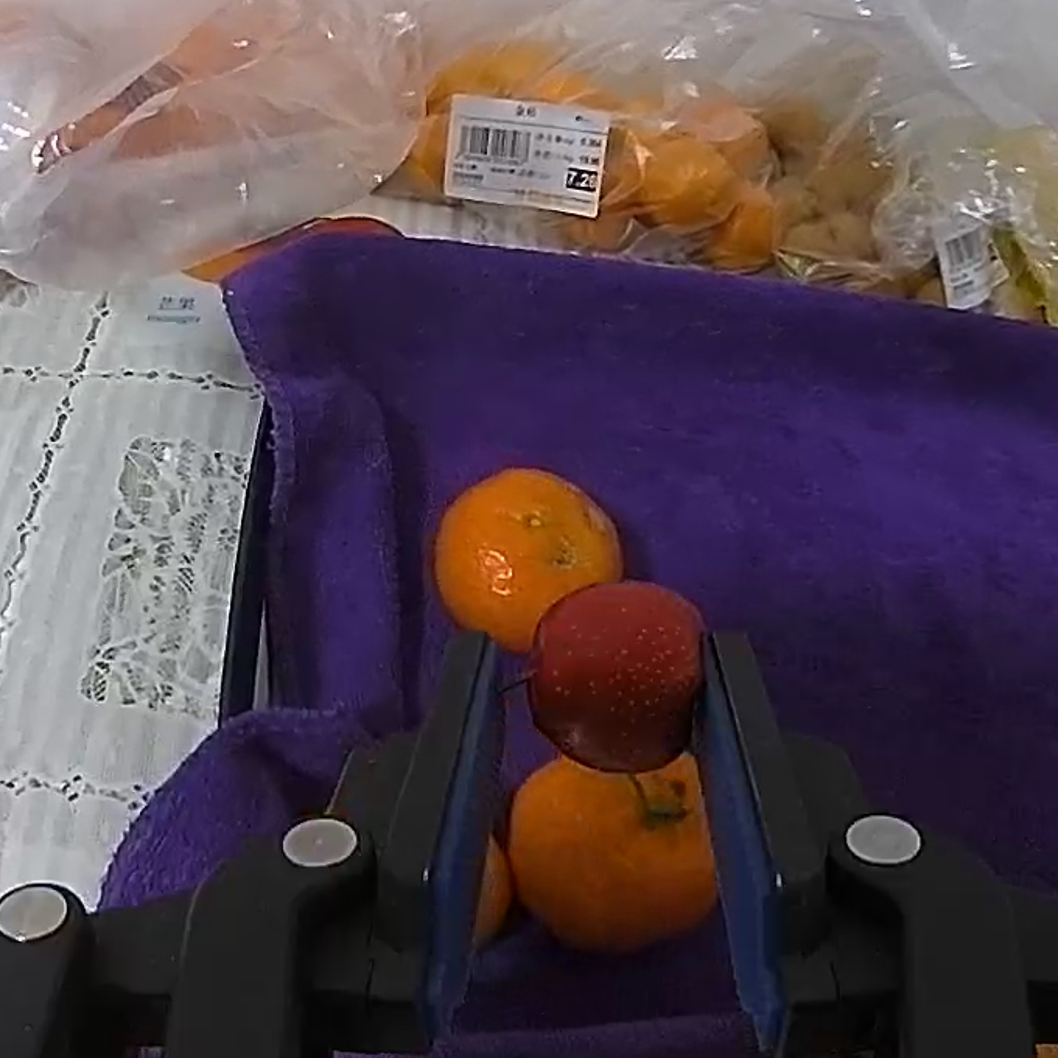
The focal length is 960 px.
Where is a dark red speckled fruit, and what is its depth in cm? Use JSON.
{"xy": [616, 672], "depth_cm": 10.9}
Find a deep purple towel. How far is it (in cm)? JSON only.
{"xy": [847, 459], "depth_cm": 28.8}
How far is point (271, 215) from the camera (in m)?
0.20
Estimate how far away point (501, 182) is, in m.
0.32
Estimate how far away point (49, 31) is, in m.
0.20
